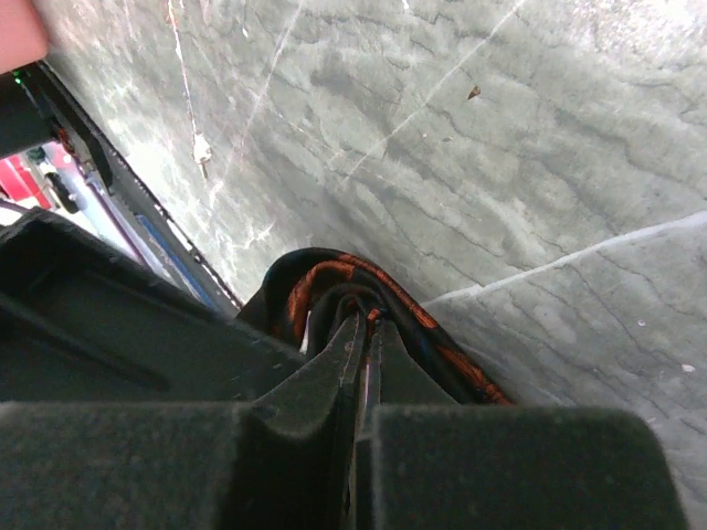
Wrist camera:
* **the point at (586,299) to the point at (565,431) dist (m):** 0.063
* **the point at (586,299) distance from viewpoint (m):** 0.087
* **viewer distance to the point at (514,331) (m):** 0.109
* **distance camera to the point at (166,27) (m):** 0.172
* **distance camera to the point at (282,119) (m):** 0.142
